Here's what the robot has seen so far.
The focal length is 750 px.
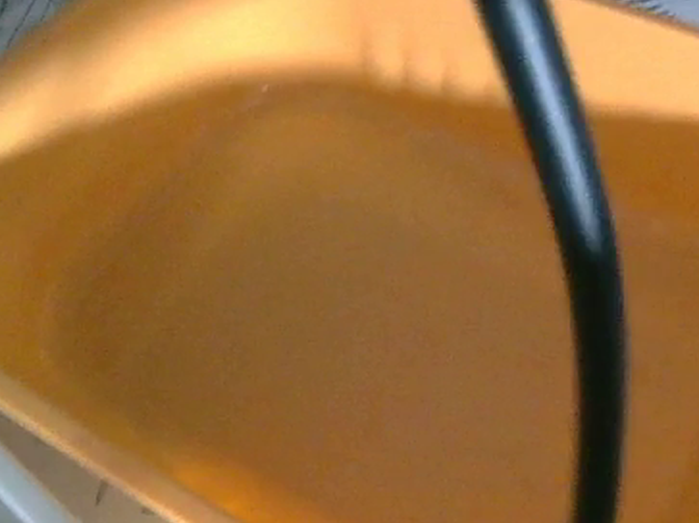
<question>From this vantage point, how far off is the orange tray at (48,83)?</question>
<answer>The camera's distance to the orange tray at (48,83) comes out to 214 millimetres.</answer>
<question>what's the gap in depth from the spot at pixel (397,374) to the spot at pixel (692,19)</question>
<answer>Behind the spot at pixel (397,374), at a greater camera distance, sits the spot at pixel (692,19), by 77 millimetres.</answer>
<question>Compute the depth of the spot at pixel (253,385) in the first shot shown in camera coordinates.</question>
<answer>The distance from the camera to the spot at pixel (253,385) in the first shot shown is 211 millimetres.</answer>
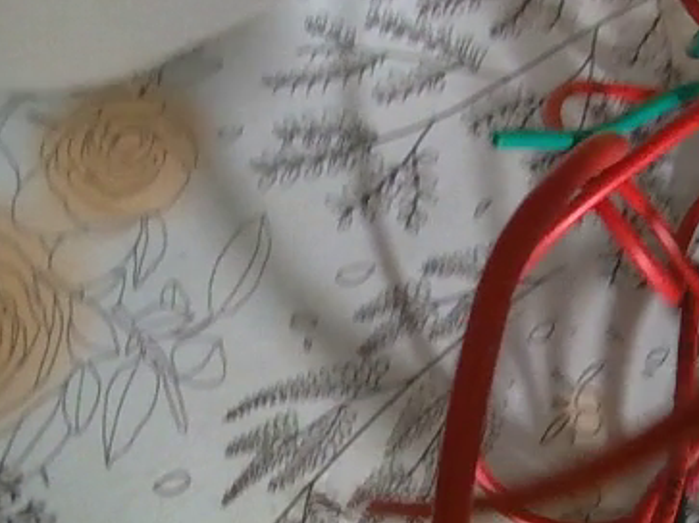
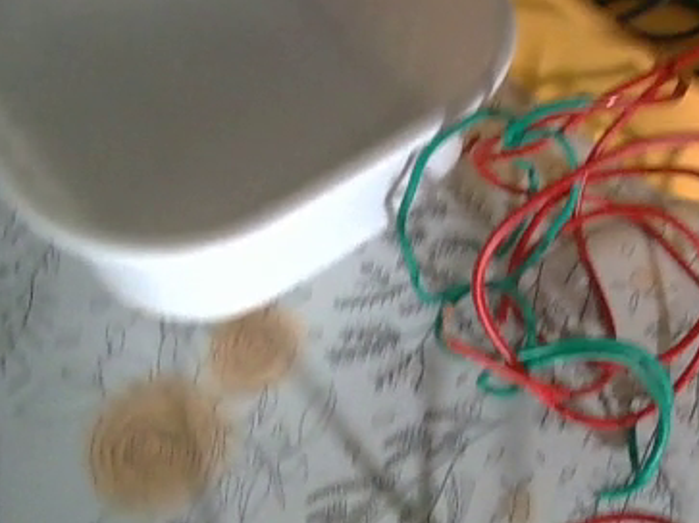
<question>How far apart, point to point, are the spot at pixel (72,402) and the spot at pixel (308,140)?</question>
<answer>The real-world distance between the spot at pixel (72,402) and the spot at pixel (308,140) is approximately 124 millimetres.</answer>
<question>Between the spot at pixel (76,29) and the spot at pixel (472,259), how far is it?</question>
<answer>From the spot at pixel (472,259) to the spot at pixel (76,29) it is 185 millimetres.</answer>
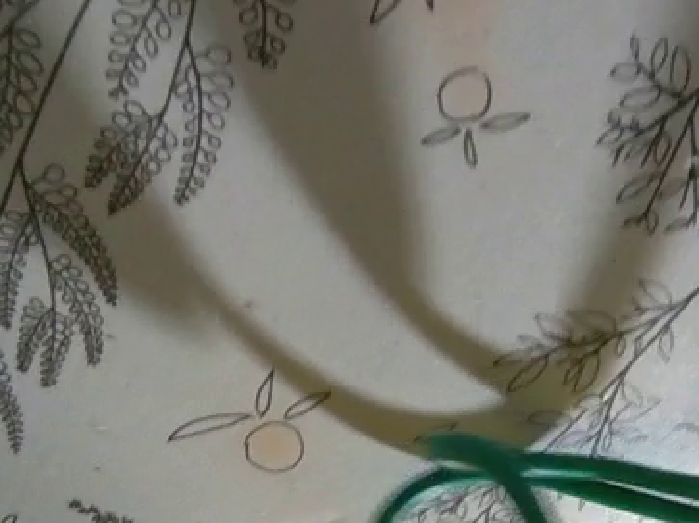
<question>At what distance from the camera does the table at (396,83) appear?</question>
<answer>From the viewpoint of this photo, the table at (396,83) is 79 millimetres away.</answer>
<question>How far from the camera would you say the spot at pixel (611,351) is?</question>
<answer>Measured from the camera, the spot at pixel (611,351) is 90 millimetres away.</answer>
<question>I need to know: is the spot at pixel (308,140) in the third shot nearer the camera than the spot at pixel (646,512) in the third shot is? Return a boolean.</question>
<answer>false</answer>
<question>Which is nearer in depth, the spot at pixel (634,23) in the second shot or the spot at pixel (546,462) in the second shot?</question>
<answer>Weighing the spot at pixel (634,23) in the second shot against the spot at pixel (546,462) in the second shot for camera distance, the nearer is the spot at pixel (546,462) in the second shot.</answer>
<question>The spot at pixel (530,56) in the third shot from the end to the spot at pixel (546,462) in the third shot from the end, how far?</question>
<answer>Straight-line distance, the spot at pixel (530,56) in the third shot from the end to the spot at pixel (546,462) in the third shot from the end: 87 millimetres.</answer>
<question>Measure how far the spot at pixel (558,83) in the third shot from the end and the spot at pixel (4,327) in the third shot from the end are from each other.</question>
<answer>A straight line from the spot at pixel (558,83) in the third shot from the end to the spot at pixel (4,327) in the third shot from the end would be 118 millimetres long.</answer>
